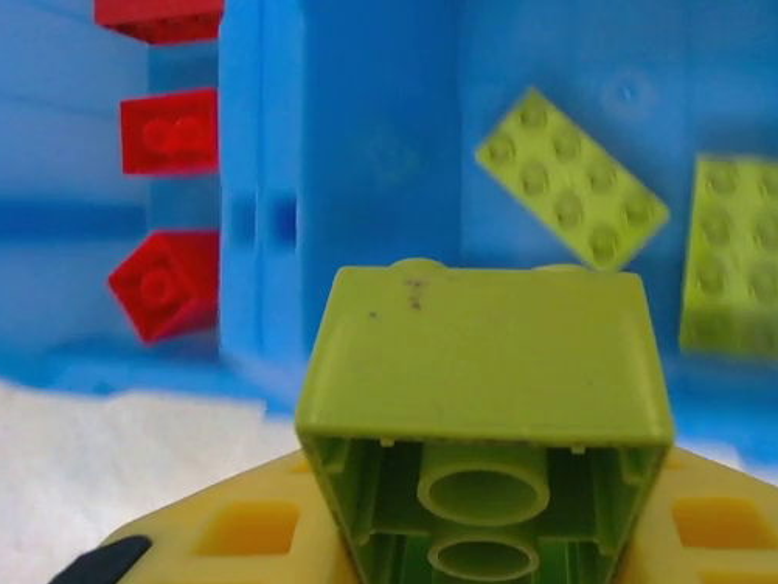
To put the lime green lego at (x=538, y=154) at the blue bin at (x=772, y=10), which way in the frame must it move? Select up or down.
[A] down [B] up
B
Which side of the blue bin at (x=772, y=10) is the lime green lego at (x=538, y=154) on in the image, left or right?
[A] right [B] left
B
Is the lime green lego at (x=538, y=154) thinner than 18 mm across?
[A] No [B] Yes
A
